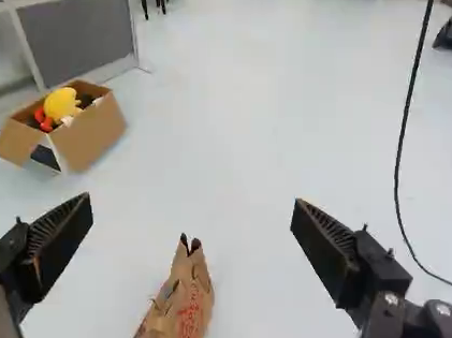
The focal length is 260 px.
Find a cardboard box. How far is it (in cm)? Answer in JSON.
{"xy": [72, 146], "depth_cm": 127.1}
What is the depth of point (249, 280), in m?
0.968
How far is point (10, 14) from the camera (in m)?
1.365
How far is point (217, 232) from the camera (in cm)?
112.5
